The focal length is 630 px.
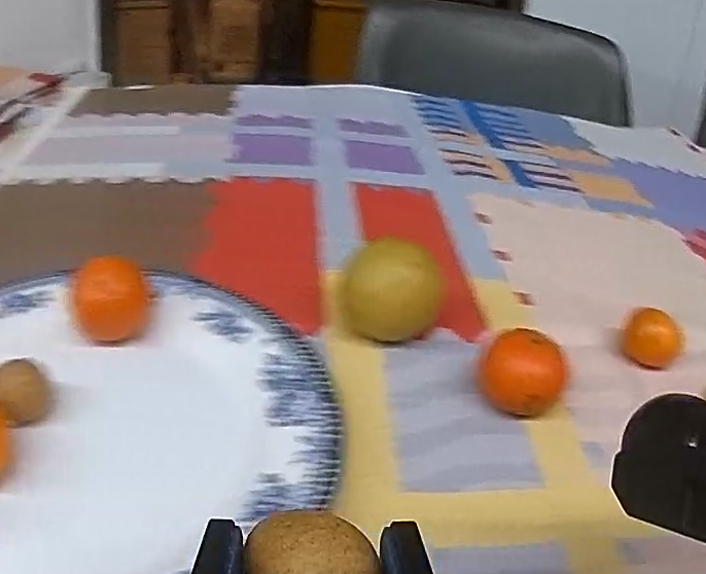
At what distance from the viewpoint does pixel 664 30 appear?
1140 millimetres

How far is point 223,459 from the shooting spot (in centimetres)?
22.7

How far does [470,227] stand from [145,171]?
23.8 cm

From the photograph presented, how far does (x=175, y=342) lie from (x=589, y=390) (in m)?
0.202

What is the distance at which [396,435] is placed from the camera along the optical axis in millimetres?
256

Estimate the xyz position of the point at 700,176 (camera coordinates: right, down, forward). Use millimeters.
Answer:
(393, -137, 636)

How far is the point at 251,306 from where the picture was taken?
29.9 centimetres

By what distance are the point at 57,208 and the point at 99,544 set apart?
272 mm

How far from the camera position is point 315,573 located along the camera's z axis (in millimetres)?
105

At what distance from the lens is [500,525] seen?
0.732ft

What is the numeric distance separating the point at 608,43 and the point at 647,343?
611 mm

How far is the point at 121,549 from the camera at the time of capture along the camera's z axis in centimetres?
18.8

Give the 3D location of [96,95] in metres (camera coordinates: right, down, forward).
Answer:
(-0.265, -0.211, 0.611)

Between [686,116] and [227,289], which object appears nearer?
[227,289]

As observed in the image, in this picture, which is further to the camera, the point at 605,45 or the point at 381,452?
the point at 605,45

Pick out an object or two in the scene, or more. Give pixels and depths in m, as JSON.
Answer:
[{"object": "blue-patterned plate", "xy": [112, 512], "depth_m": 0.201}, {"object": "patchwork tablecloth", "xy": [535, 257], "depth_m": 0.403}]

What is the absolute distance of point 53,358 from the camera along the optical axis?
26.4cm

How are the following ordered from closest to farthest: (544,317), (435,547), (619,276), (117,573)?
(117,573) < (435,547) < (544,317) < (619,276)
